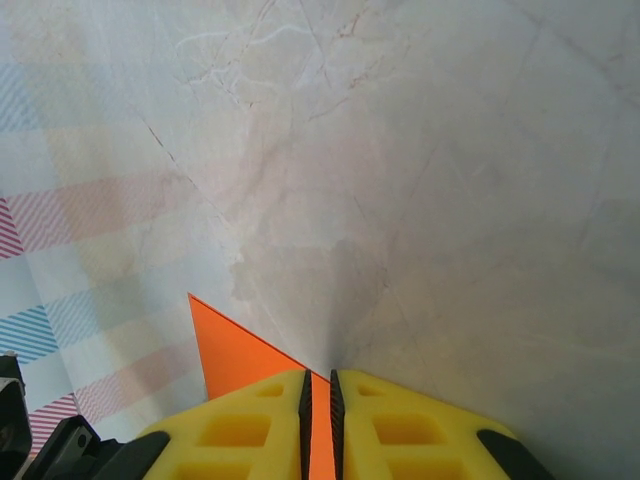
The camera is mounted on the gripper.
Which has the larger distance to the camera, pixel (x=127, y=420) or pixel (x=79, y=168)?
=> Pixel (x=127, y=420).
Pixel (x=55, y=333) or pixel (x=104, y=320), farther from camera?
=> Pixel (x=55, y=333).
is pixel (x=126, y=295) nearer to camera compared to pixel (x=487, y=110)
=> No.
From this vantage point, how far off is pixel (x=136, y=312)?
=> About 20.7 cm.
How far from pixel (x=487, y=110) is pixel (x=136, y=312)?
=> About 20.2 cm.
